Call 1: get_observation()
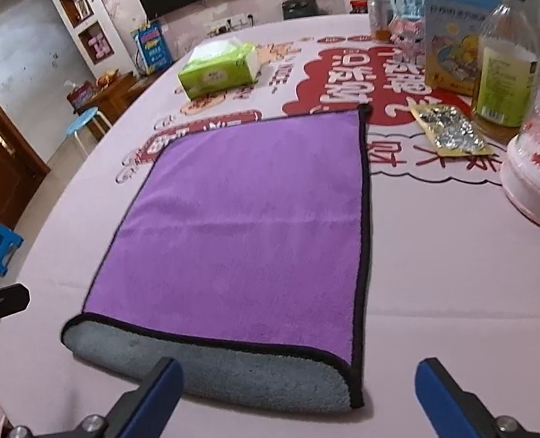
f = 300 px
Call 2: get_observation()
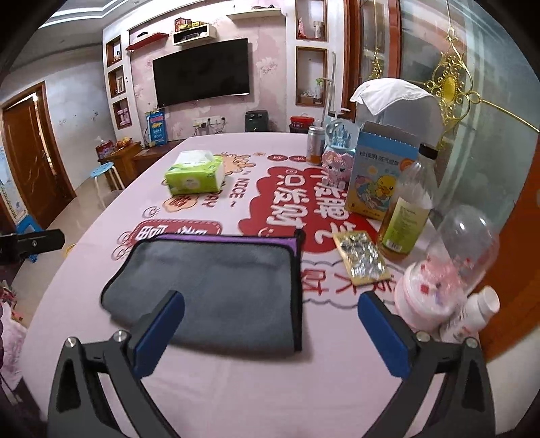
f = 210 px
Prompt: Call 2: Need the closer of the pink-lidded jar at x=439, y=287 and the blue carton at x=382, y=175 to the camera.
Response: the pink-lidded jar

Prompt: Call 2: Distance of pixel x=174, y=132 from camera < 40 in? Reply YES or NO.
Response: NO.

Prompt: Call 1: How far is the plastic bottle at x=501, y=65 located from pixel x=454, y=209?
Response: The distance is about 7.1 in.

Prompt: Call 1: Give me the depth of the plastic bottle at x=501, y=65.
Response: 8.7 in from the camera.

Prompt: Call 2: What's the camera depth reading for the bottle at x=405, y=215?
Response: The depth is 10.3 in.

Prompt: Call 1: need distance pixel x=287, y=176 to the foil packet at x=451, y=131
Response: ~8.0 in

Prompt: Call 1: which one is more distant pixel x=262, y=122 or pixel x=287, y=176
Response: Looks like pixel x=262, y=122.

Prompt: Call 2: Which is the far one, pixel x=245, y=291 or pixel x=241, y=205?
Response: Farther: pixel x=241, y=205

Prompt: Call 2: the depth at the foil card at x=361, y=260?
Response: About 12.4 in from the camera.

